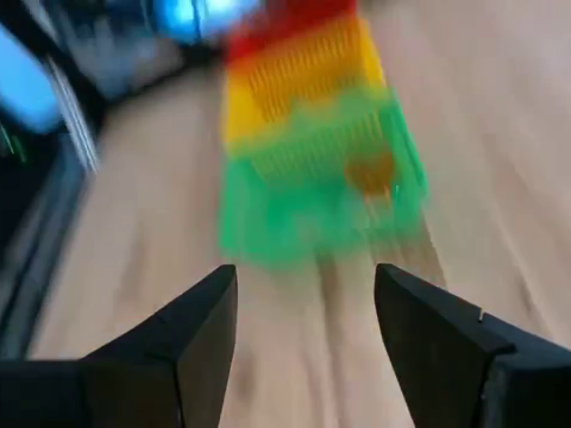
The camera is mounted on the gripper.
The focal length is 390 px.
The point at (x=180, y=167) is at a depth of 17.8 inches.
Along the camera's viewing axis, the point at (x=384, y=161) is 12.8 inches out.
The depth gap between the point at (x=458, y=255) and the farther point at (x=138, y=148) is 10.0 inches.
Ranking the point at (x=318, y=196) and the point at (x=49, y=203) by depth, the farther comes out as the point at (x=49, y=203).
The point at (x=424, y=394) appears at a camera distance of 3.1 inches.
